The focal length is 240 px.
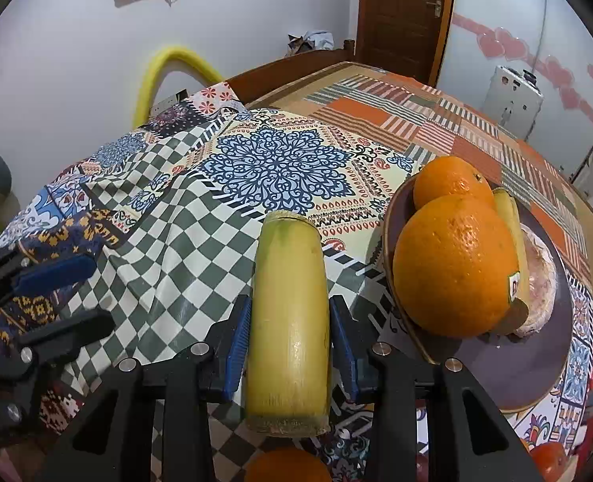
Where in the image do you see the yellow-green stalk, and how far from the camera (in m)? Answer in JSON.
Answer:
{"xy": [289, 318], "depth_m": 0.097}

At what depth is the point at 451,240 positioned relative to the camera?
79 millimetres

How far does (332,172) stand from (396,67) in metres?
2.63

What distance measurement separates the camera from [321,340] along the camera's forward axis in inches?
3.78

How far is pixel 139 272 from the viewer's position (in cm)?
14.4

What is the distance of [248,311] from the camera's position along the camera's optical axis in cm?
10.7

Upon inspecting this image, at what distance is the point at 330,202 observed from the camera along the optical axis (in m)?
0.19

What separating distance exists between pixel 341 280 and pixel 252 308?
0.06 metres

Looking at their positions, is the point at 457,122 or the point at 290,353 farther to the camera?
the point at 457,122

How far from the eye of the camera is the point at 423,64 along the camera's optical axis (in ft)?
5.60

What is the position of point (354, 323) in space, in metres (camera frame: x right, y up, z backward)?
(0.024, -0.033, -0.094)

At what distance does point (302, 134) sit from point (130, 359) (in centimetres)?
24.8

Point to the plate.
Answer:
[533,377]

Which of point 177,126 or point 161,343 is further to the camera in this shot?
point 177,126

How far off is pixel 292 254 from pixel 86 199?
266mm

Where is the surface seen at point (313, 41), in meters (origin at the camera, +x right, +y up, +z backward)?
(0.134, 1.388, -1.294)

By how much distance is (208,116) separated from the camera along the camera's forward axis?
1.640ft

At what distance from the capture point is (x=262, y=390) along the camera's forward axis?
0.267 ft

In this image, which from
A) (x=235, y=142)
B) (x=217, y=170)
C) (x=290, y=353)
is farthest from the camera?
(x=235, y=142)
